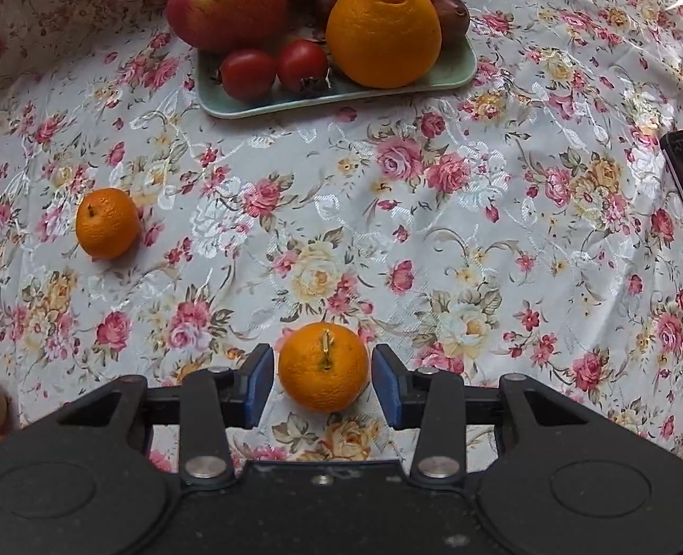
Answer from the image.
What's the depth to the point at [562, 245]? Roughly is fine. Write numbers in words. twenty-one centimetres
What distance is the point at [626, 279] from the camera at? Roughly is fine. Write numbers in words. twenty-one centimetres
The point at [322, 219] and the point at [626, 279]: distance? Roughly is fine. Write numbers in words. twenty centimetres
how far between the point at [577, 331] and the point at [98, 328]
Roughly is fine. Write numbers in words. twenty-nine centimetres
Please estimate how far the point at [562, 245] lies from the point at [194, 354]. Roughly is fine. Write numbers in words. twenty-two centimetres
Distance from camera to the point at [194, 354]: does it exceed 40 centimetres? no
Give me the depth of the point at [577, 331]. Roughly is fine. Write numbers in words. twenty centimetres
